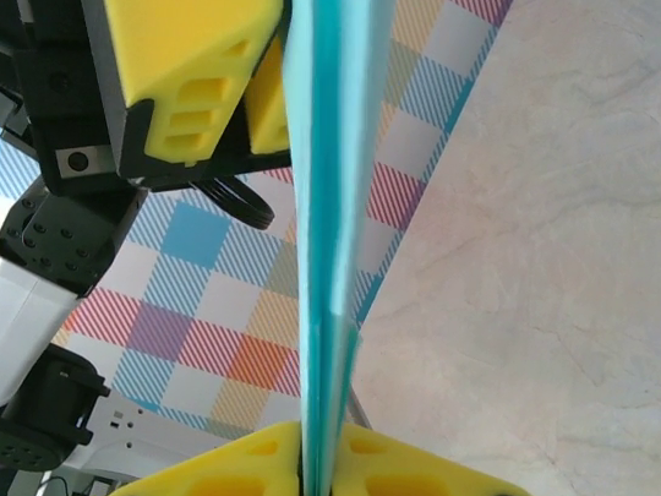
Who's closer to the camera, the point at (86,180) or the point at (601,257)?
the point at (86,180)
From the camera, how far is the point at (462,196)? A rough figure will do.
0.64 meters
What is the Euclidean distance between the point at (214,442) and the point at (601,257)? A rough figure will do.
0.40 meters
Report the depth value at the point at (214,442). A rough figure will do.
0.48 meters
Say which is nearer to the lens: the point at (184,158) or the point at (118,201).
the point at (184,158)
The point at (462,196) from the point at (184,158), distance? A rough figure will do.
0.55 meters
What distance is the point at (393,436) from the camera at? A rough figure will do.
0.57 meters
